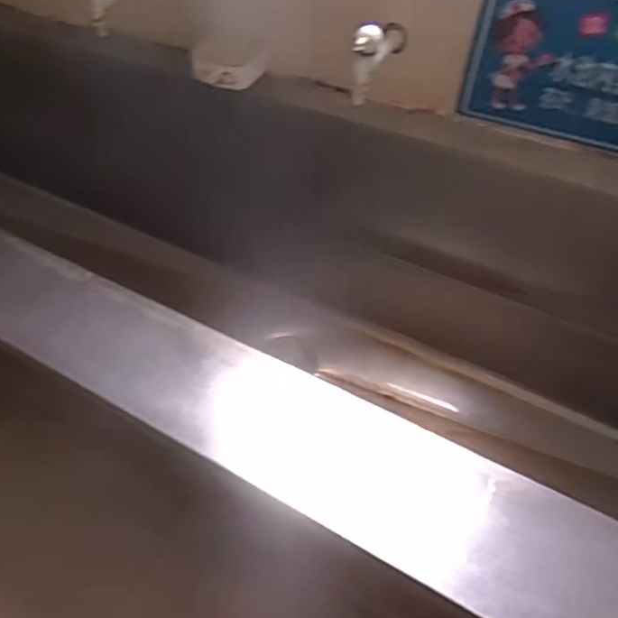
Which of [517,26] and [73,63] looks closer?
[517,26]

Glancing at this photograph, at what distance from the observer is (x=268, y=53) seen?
39.47 inches

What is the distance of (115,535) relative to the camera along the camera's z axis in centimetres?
163.9

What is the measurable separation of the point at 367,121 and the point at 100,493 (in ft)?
4.247

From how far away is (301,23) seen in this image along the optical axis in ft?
3.149

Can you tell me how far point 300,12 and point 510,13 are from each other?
1.005 feet

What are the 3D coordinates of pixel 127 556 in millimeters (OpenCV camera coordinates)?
(-545, 733, 1636)

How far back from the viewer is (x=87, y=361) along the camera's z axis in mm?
917

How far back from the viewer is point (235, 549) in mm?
1727

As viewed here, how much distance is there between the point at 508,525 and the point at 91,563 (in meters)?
1.282

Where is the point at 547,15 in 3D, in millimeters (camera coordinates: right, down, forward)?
(290, -369, 821)

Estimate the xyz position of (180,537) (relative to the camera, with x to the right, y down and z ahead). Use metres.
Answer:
(-0.403, 0.699, 1.714)

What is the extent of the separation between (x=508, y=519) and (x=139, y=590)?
4.130 feet

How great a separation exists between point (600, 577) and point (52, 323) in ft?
2.858

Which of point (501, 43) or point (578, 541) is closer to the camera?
point (578, 541)

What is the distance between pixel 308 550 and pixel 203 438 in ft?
3.370

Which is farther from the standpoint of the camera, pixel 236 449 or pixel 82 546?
pixel 82 546

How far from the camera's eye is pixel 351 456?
855mm

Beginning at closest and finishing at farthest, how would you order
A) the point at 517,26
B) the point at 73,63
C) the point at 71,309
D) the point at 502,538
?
the point at 502,538 → the point at 517,26 → the point at 71,309 → the point at 73,63

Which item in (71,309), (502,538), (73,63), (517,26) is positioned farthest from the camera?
(73,63)

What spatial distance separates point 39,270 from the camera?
105.2cm

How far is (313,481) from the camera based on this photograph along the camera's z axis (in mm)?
834

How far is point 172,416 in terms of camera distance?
2.810 ft
